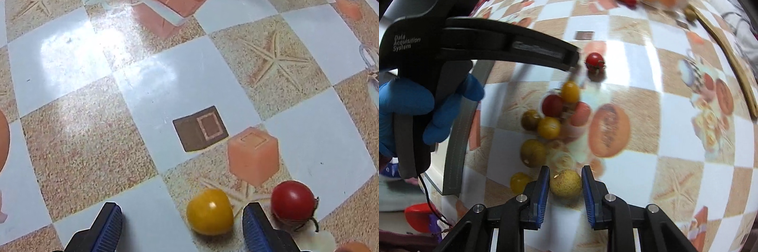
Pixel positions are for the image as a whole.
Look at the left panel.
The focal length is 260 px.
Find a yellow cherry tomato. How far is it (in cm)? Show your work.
Position in the image: (209, 211)
Edge pixels: (205, 189), (213, 236)
Size in the image = √((213 - 205)² + (236 - 189)²) = 48 px
Actual size ≈ 2.3 cm
Distance = focal length · actual size / size in the image = 260 · 2.3 / 48 = 12.5 cm
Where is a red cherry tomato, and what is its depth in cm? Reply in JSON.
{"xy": [293, 201], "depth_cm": 11.3}
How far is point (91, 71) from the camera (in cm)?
14.6
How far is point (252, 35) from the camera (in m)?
0.159
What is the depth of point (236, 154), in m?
0.136
